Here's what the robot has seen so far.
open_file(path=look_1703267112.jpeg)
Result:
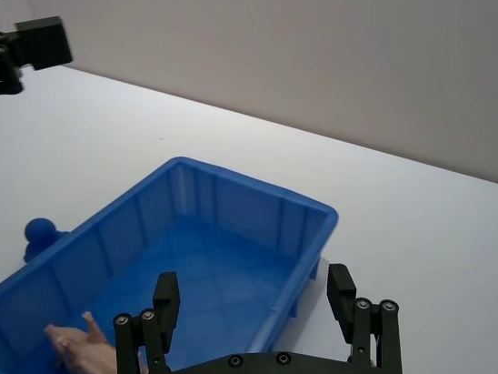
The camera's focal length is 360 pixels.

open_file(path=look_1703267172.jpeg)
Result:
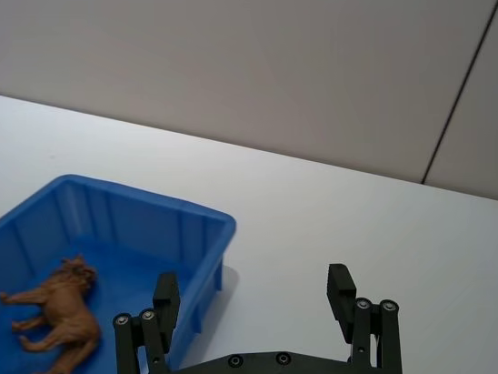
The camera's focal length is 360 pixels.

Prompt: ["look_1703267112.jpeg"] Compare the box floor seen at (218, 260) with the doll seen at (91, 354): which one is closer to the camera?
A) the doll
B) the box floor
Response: A)

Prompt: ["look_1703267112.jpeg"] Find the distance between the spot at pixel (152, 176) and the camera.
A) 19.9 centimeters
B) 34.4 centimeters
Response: B)

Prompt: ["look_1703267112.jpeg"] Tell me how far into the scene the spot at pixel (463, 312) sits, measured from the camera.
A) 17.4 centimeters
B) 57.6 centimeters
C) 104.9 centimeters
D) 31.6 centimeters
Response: D)

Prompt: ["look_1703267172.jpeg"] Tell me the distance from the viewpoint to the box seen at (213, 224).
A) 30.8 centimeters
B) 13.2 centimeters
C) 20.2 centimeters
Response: A)

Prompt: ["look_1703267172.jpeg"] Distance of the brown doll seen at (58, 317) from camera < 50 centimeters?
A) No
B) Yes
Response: B)

